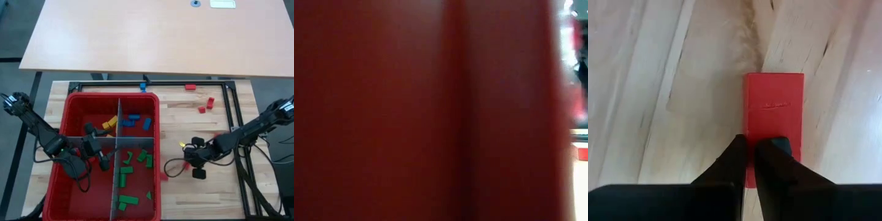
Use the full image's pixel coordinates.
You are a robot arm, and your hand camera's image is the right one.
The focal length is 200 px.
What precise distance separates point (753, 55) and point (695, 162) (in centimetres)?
6.9

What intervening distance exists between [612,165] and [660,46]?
7.1 cm

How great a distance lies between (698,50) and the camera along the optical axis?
108mm

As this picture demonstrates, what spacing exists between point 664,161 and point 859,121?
0.389 ft

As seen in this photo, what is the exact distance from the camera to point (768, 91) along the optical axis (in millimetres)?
96

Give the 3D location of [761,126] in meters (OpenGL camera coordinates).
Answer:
(0.013, -0.008, -0.096)

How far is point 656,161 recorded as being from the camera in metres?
0.11

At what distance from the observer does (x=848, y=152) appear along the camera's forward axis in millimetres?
122

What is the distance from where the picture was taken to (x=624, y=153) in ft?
0.36

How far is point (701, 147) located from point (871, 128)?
0.10 meters

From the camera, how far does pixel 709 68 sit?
0.11 m

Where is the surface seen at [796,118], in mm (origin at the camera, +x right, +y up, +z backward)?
(31, -4, -100)

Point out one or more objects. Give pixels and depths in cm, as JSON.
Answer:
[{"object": "red block", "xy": [773, 116], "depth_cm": 9.7}]

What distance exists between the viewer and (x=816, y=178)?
0.06m

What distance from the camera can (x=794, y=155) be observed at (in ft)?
0.33
